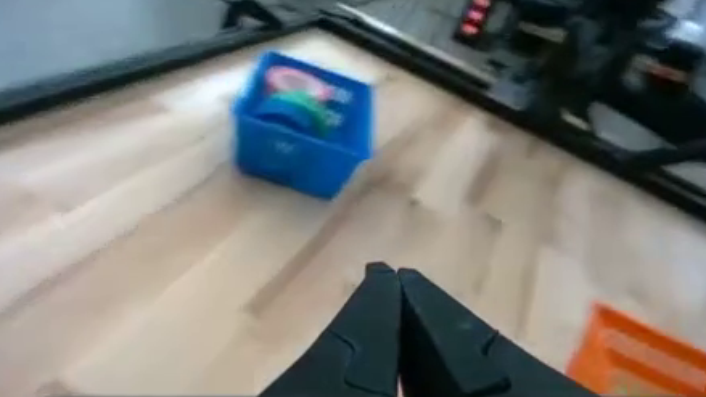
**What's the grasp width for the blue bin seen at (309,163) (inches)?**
4.5 in

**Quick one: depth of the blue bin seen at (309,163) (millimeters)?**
417 mm

